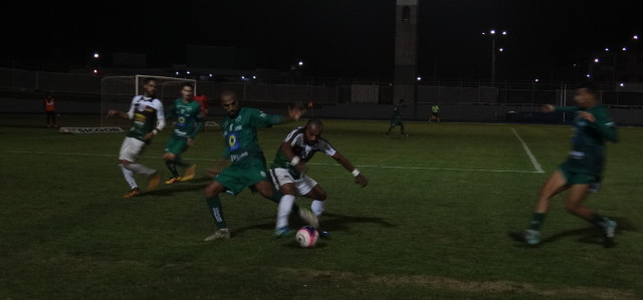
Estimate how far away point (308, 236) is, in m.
7.281
